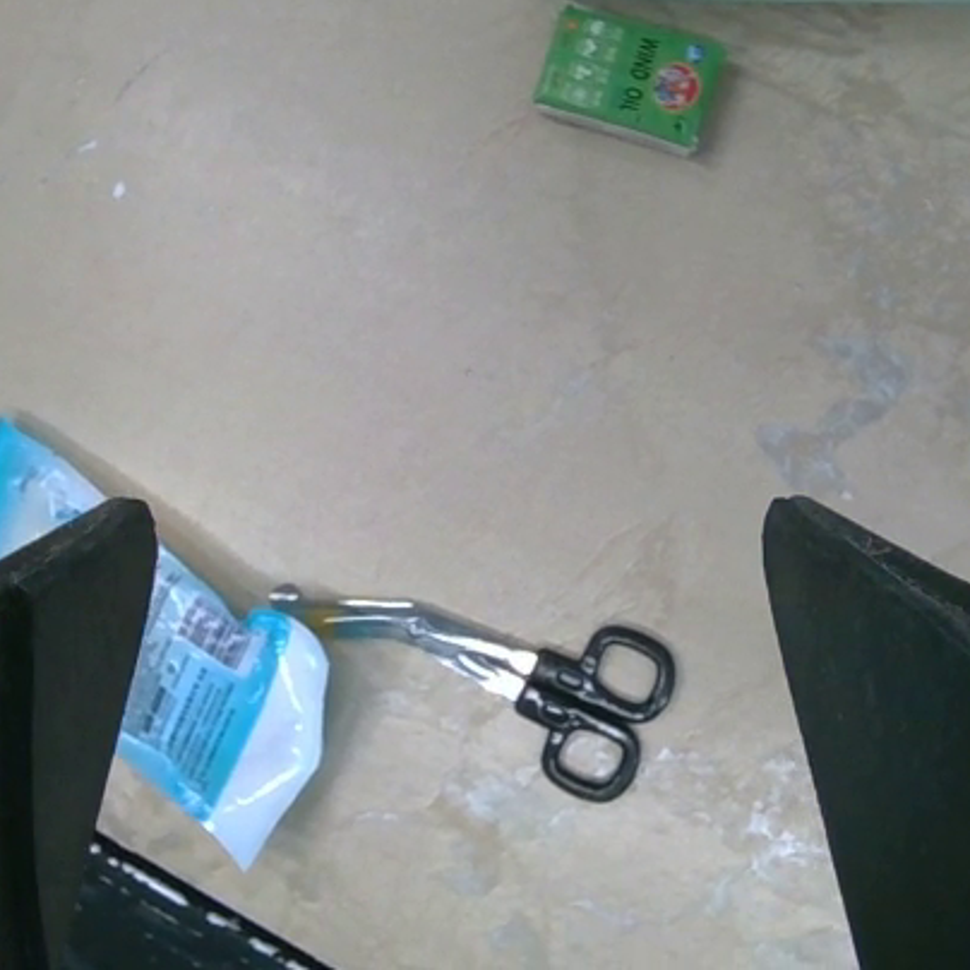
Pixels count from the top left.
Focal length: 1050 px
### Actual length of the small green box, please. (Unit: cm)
5.5

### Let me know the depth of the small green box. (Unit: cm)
34.0

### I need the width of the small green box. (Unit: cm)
3.6

